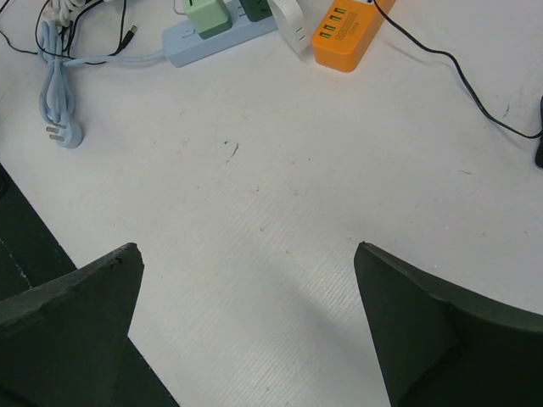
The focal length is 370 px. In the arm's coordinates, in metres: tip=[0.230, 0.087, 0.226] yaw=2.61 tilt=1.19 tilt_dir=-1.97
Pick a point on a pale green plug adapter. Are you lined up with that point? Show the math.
Pale green plug adapter: at (208, 27)
Going straight down, the gripper lands at: (325, 286)
Error right in the picture: about -0.108 m
Error up in the picture: about 0.288 m
Picture right, in the arm's axes = (cos(yaw), sin(yaw)) = (cos(2.61), sin(2.61)) = (-0.862, 0.507)
Picture up, in the arm's axes = (-sin(yaw), cos(yaw)) = (-0.507, -0.862)
Move = error right * picture right + error up * picture up = -0.108 * (-0.862, 0.507) + 0.288 * (-0.507, -0.862) = (-0.053, -0.303) m
Target = tip + move = (0.230, 0.087) + (-0.053, -0.303) = (0.177, -0.216) m
Length of the move = sqrt((-0.053)^2 + (-0.303)^2) = 0.308 m
Lined up (within 0.02 m)? 0.308 >= 0.02, so no
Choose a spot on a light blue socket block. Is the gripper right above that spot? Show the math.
Light blue socket block: at (185, 47)
Going straight down, the gripper lands at: (325, 286)
Error right in the picture: about -0.146 m
Error up in the picture: about 0.283 m
Picture right, in the arm's axes = (cos(yaw), sin(yaw)) = (cos(2.61), sin(2.61)) = (-0.862, 0.507)
Picture up, in the arm's axes = (-sin(yaw), cos(yaw)) = (-0.507, -0.862)
Move = error right * picture right + error up * picture up = -0.146 * (-0.862, 0.507) + 0.283 * (-0.507, -0.862) = (-0.018, -0.318) m
Target = tip + move = (0.230, 0.087) + (-0.018, -0.318) = (0.212, -0.231) m
Length of the move = sqrt((-0.018)^2 + (-0.318)^2) = 0.319 m
Lined up (within 0.02 m)? 0.319 >= 0.02, so no
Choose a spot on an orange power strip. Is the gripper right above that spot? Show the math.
Orange power strip: at (350, 25)
Going straight down, the gripper lands at: (325, 286)
Error right in the picture: about 0.045 m
Error up in the picture: about 0.251 m
Picture right, in the arm's axes = (cos(yaw), sin(yaw)) = (cos(2.61), sin(2.61)) = (-0.862, 0.507)
Picture up, in the arm's axes = (-sin(yaw), cos(yaw)) = (-0.507, -0.862)
Move = error right * picture right + error up * picture up = 0.045 * (-0.862, 0.507) + 0.251 * (-0.507, -0.862) = (-0.166, -0.194) m
Target = tip + move = (0.230, 0.087) + (-0.166, -0.194) = (0.064, -0.107) m
Length of the move = sqrt((-0.166)^2 + (-0.194)^2) = 0.255 m
Lined up (within 0.02 m)? 0.255 >= 0.02, so no
